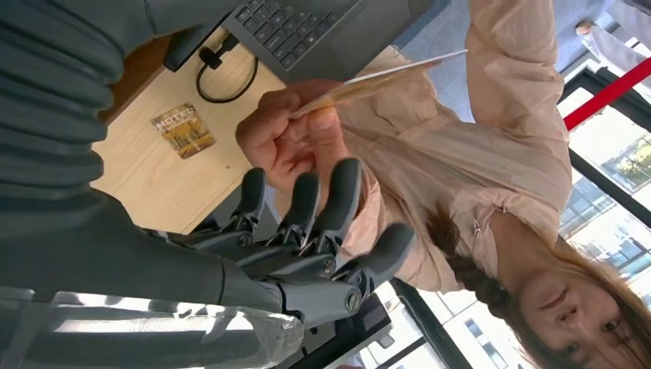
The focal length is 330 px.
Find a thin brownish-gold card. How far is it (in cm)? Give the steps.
Pixel: (180, 126)
Edge pixels: (168, 141), (200, 120)
Apparent span = sqrt((200 - 168)**2 + (141 - 120)**2) = 38 px
Physical span ~ 5.2 cm
Distance = focal length * physical span / apparent span = 330 * 5.2 / 38 = 45.2 cm
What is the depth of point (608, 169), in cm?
265.0
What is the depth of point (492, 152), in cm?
65.6
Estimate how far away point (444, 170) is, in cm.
67.8
